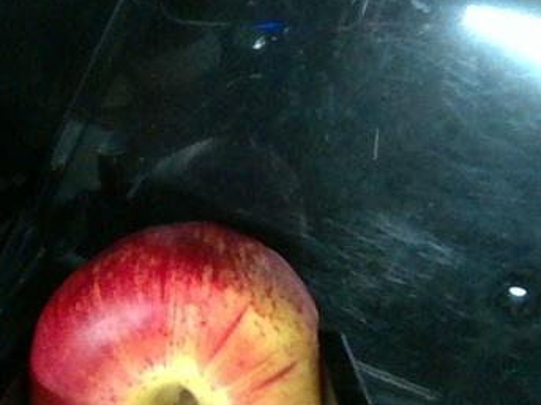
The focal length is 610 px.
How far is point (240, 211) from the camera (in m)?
0.190
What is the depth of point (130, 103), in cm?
18.5
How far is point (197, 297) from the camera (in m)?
0.134
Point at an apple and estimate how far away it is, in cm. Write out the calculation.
Position in the image: (174, 361)
Opposite edges: (32, 372), (317, 372)
Apparent span = 317 - 32 = 285 px
Physical span ≈ 6.4 cm
Distance from the camera = focal length · physical span / apparent span = 610 · 6.4 / 285 = 13.7 cm
